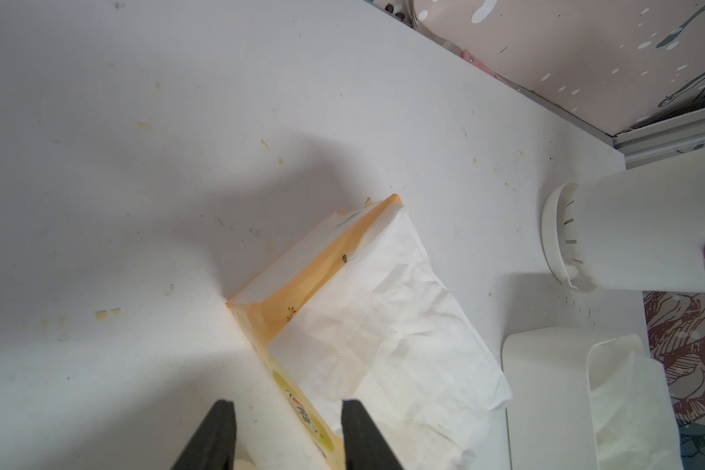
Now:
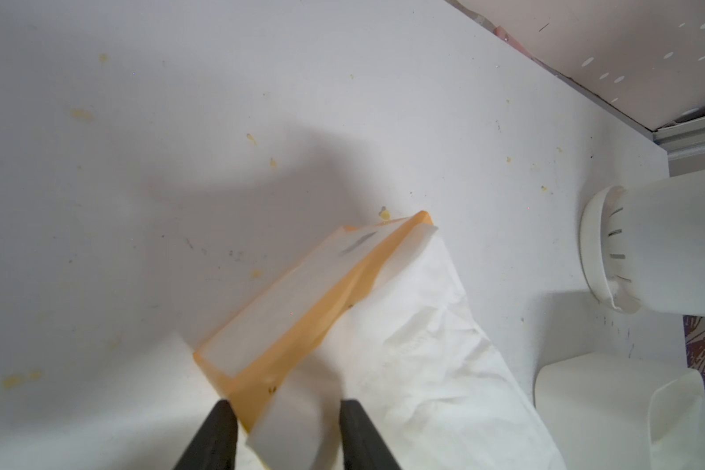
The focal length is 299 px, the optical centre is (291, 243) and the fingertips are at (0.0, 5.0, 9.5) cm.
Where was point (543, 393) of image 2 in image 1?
[509, 357]
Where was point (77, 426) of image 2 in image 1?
[144, 351]
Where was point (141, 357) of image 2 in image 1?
[188, 304]
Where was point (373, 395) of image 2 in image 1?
[368, 331]
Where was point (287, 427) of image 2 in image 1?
[302, 346]
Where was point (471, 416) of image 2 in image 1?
[438, 346]
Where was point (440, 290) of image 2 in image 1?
[408, 251]
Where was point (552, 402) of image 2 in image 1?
[516, 363]
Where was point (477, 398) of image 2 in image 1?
[441, 332]
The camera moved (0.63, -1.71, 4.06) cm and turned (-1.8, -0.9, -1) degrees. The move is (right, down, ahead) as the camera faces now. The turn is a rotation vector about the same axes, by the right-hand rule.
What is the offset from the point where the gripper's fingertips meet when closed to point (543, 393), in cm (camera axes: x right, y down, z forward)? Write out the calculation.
Match in image 1: (509, 357)
Lens distortion: small
Without the rotation = (509, 357) rotated by (1.8, 0.9, 1) degrees = (512, 351)
Parallax in y = 351 - 393 = -42 px
Pixels from centre = 351 - 243 = 108 px
Depth = (focal length * move down - pixels from centre * move ahead) / parallax = (299 * (-1.71) - 108 * 4.06) / (-42) = (-511.29 - 438.48) / (-42) = -949.77 / (-42) = 22.6 cm
Right of the camera ≈ 19.2 cm
Down from the camera ≈ 10.7 cm
From the fingertips = (right, down, depth) - fingertips = (19.2, 10.7, 22.6) - (0.0, 5.0, 9.5) = (19.2, 5.7, 13.1) cm
Between the fingers? no
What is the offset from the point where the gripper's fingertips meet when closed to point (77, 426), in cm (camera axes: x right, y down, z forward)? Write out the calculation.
Match in image 1: (144, 351)
Lens distortion: small
Without the rotation = (144, 351) rotated by (1.8, 0.9, 1) degrees = (150, 337)
Parallax in y = 337 - 426 = -89 px
Pixels from centre = 337 - 243 = 94 px
Depth = (focal length * move down - pixels from centre * move ahead) / parallax = (299 * (-1.71) - 94 * 4.06) / (-89) = (-511.29 - 381.64) / (-89) = -892.93 / (-89) = 10.0 cm
Right of the camera ≈ -7.2 cm
Down from the camera ≈ 5.7 cm
From the fingertips = (right, down, depth) - fingertips = (-7.2, 5.7, 10.0) - (0.0, 5.0, 9.5) = (-7.2, 0.7, 0.5) cm
Between the fingers? no
